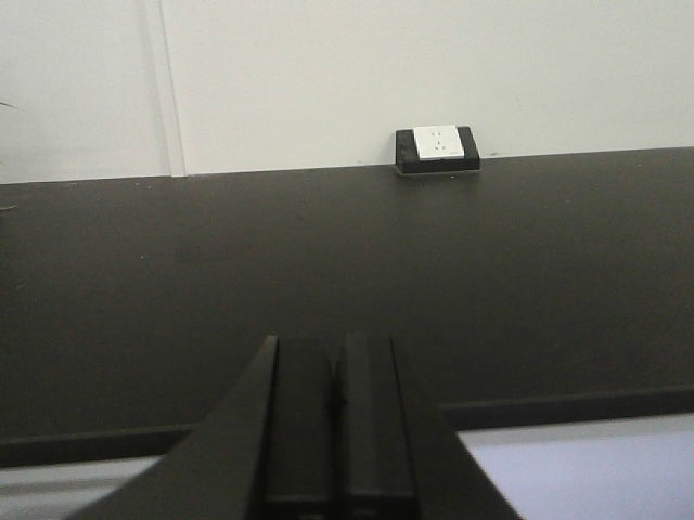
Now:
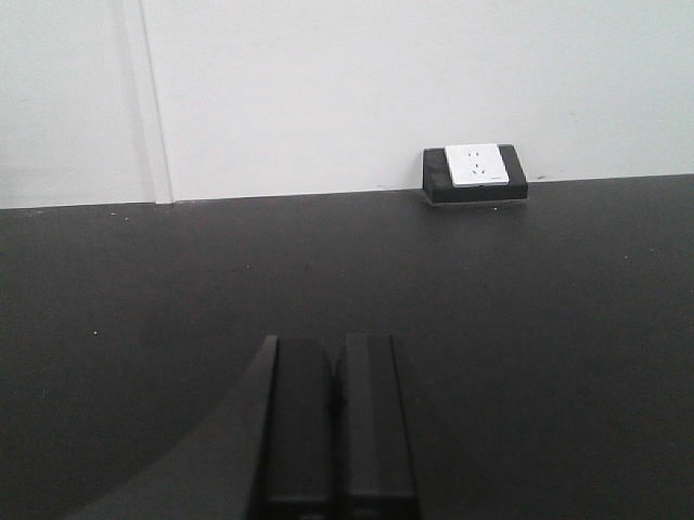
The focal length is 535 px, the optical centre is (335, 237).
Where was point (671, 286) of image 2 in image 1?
[575, 223]
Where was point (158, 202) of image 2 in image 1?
[174, 175]
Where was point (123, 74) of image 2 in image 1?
[145, 67]
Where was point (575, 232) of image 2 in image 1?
[512, 191]
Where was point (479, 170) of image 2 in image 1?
[441, 147]
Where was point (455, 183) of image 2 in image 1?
[421, 157]
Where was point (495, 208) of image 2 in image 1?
[453, 177]
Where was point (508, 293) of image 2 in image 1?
[453, 229]
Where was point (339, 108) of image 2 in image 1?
[325, 96]
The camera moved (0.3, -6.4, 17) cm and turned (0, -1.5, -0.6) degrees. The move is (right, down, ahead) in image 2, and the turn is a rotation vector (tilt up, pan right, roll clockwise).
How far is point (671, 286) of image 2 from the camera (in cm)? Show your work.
Same point in image 1: (575, 223)
Lens distortion: small
Without the rotation = (575, 223) rotated by (0, 1.5, 0.6) degrees = (592, 225)
Parallax in x = 592 - 671 = -79 px
Pixels from centre = 592 - 335 = 257 px
Depth = (focal length * move right - pixels from centre * move ahead) / parallax = (535 * 0.3 - 257 * 17) / (-79) = (160.5 - 4369) / (-79) = -4208.5 / (-79) = 53.3 cm
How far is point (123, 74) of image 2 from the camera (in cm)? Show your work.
Same point in image 1: (145, 67)
Lens distortion: small
Without the rotation = (145, 67) rotated by (0, 1.5, 0.6) degrees = (162, 67)
Parallax in x = 162 - 123 = 39 px
Pixels from centre = 162 - 335 = -173 px
Depth = (focal length * move right - pixels from centre * move ahead) / parallax = (535 * 0.3 - (-173) * 17) / 39 = (160.5 - (-2941)) / 39 = 3101.5 / 39 = 79.5 cm
